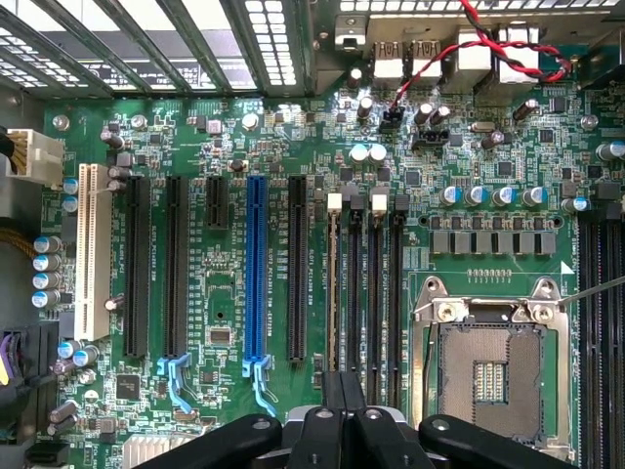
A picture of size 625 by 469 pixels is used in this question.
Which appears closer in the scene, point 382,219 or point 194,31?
point 194,31

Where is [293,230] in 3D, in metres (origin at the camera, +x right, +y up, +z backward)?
(-0.009, 0.004, -0.193)

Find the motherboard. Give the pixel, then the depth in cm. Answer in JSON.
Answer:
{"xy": [488, 147], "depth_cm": 19.2}

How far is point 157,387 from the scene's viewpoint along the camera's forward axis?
19.7cm

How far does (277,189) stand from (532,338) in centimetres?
14.8

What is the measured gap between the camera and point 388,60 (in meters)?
0.182

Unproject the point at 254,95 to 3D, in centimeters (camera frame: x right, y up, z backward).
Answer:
(-3.0, 7.5, -19.9)

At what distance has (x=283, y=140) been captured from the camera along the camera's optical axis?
0.652 ft

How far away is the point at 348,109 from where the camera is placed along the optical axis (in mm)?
198

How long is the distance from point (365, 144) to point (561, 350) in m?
0.142

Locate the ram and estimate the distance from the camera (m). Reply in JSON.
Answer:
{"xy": [332, 283], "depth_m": 0.188}

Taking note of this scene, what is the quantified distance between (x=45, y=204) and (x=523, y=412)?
267 mm

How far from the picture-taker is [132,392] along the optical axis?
19.7 centimetres

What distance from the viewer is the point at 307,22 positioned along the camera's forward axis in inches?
5.43

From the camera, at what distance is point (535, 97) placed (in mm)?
194

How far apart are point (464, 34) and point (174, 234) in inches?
6.50

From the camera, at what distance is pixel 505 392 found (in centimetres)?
18.9

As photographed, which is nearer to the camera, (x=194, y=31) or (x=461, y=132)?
(x=194, y=31)
